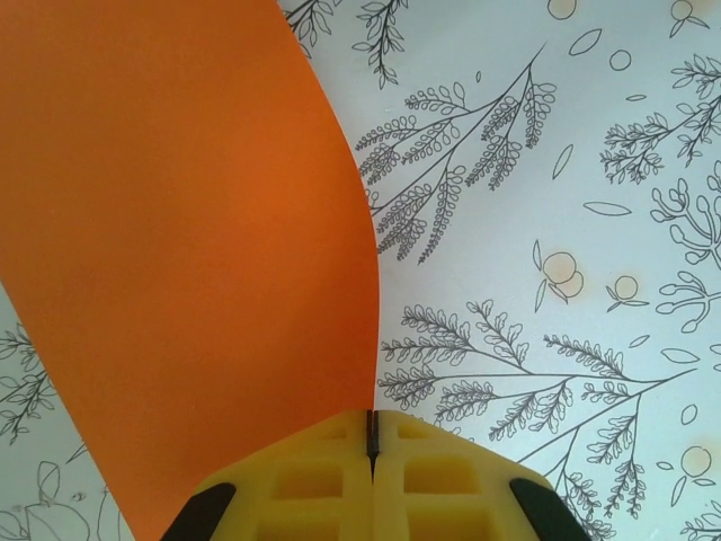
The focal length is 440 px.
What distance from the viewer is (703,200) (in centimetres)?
12.5

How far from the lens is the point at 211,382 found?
0.370 ft

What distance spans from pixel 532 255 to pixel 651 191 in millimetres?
40

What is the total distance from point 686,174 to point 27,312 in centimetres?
18.4

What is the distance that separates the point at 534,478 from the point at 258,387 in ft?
0.237

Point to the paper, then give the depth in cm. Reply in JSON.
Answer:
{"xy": [180, 248], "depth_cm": 11.0}

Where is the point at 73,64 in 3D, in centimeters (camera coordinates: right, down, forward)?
(-7.3, -5.2, 10.9)

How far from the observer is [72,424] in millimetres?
116

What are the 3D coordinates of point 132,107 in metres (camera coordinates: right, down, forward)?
(-0.058, -0.041, 0.109)

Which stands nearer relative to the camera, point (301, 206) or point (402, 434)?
point (402, 434)

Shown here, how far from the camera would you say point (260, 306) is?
113 mm

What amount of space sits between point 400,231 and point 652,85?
0.084 m

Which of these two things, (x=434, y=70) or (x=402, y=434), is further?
(x=434, y=70)

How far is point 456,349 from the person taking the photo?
12.2 cm

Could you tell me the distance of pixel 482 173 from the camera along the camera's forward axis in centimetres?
12.1

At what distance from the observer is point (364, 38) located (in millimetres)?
119

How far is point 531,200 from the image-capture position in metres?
0.122
